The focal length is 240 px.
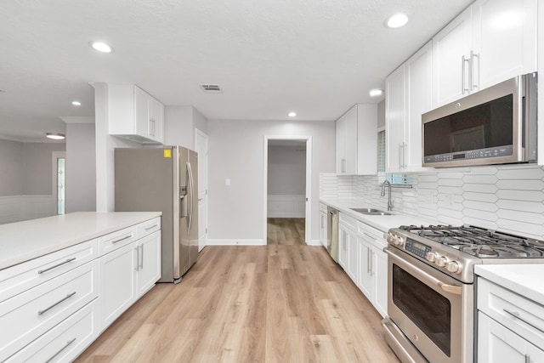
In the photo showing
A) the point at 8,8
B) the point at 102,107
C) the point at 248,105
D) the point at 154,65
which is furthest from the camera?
the point at 248,105

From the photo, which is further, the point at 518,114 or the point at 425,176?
the point at 425,176

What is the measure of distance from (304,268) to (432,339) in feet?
6.98

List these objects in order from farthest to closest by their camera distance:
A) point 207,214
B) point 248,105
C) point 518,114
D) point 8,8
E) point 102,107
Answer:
point 207,214, point 248,105, point 102,107, point 8,8, point 518,114

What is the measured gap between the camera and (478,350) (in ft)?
3.64

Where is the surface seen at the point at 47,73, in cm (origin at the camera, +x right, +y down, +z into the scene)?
(-238, -114, 251)

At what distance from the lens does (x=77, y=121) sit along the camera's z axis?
14.9 feet

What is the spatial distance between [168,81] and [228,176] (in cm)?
207

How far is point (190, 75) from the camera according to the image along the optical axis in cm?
253

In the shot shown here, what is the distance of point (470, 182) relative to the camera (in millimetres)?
1894

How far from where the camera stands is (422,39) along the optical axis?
73.2 inches

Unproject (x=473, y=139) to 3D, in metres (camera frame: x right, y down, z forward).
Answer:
(1.18, -0.24, 1.39)

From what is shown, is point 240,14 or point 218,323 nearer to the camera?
point 240,14

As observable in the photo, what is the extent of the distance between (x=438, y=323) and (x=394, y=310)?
0.46m

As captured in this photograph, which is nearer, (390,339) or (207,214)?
(390,339)

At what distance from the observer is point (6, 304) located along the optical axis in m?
1.15

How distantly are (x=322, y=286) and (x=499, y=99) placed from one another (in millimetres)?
2383

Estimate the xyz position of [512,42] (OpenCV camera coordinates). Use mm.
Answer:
(1233, -709, 1212)

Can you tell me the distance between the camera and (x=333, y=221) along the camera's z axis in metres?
3.50

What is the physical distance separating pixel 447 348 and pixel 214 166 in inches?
155

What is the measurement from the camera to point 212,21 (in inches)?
65.4

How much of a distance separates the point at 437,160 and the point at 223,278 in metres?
2.65

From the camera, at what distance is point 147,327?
80.6 inches
